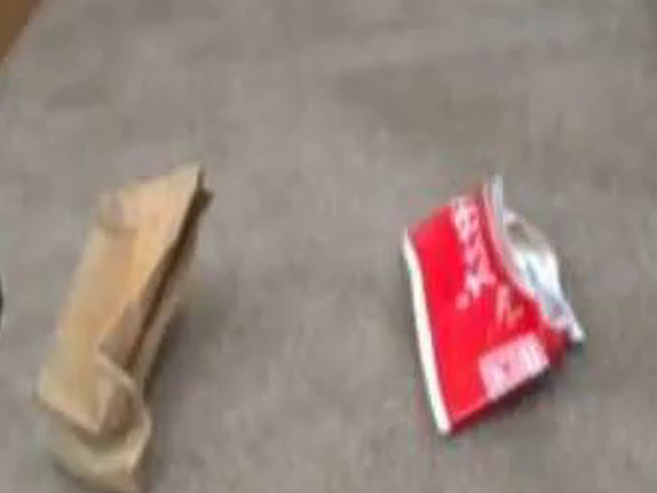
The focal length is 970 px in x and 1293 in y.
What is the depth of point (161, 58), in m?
1.022
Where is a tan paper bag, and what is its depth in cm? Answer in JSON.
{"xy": [131, 276], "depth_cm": 61.3}
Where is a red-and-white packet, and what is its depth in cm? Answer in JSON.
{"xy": [493, 315], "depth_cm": 60.7}
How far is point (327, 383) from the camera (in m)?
0.630
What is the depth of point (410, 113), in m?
0.848
